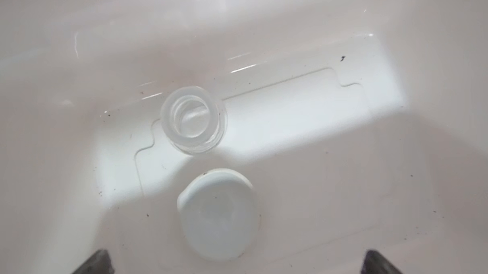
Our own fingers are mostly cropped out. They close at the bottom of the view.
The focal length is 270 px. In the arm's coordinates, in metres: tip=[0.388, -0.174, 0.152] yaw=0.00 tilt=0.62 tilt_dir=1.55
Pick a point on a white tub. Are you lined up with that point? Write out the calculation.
White tub: pixel (399, 18)
Going straight down, the gripper lands at: (228, 201)
Offset right in the image ≈ 0.143 m
Offset up in the image ≈ 0.143 m
Image right, in the arm's axes = (cos(yaw), sin(yaw)) = (cos(0.00), sin(0.00)) = (1.000, 0.000)
Image up, in the arm's axes = (-sin(yaw), cos(yaw)) = (0.000, 1.000)
Move = offset right × image right + offset up × image up = 0.143 × (1.000, 0.000) + 0.143 × (0.000, 1.000) = (0.143, 0.143) m
New position = tip + move = (0.388, -0.174) + (0.143, 0.143) = (0.531, -0.031) m
Length of the move = √(0.143² + 0.143²) = 0.202 m
Lined up (within 0.02 m)? 0.202 ≥ 0.02, so no
